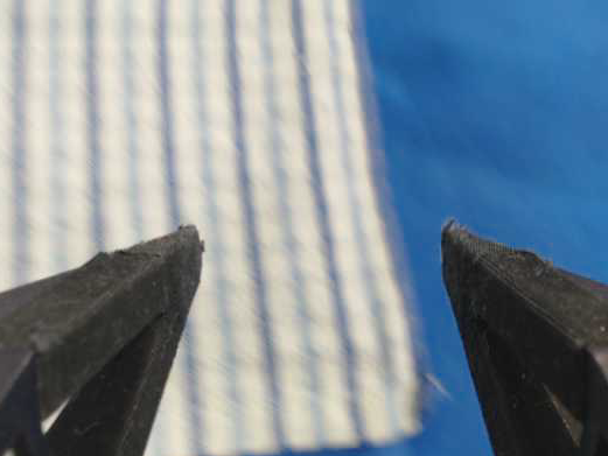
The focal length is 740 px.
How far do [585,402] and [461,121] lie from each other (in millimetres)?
233

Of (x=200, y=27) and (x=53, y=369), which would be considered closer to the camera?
(x=53, y=369)

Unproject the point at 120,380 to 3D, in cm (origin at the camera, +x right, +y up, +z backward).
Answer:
(-3.3, -2.8, -13.5)

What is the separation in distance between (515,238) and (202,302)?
0.127m

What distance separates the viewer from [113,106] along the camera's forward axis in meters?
0.292

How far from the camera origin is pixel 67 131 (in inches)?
11.25

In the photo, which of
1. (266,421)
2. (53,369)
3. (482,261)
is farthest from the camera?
(266,421)

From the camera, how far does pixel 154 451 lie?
0.816ft

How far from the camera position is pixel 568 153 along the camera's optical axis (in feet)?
1.032

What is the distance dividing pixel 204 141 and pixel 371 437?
12.9 centimetres

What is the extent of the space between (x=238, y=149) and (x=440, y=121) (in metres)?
0.086

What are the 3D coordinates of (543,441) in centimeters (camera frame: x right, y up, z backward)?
(4.0, -3.6, -12.4)

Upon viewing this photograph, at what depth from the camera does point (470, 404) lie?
10.62 inches

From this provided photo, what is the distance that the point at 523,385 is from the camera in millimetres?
132

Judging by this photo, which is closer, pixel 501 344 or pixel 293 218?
pixel 501 344

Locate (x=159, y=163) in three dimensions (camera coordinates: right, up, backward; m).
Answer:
(-0.056, 0.025, -0.286)

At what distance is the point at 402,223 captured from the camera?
11.50 inches

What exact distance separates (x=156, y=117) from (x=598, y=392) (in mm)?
234

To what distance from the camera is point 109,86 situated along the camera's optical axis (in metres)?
0.294

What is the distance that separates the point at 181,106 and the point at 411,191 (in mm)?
98

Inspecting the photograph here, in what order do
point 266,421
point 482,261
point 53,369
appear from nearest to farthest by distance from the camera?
1. point 53,369
2. point 482,261
3. point 266,421

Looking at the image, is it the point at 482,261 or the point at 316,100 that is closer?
the point at 482,261

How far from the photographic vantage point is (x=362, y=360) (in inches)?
10.64
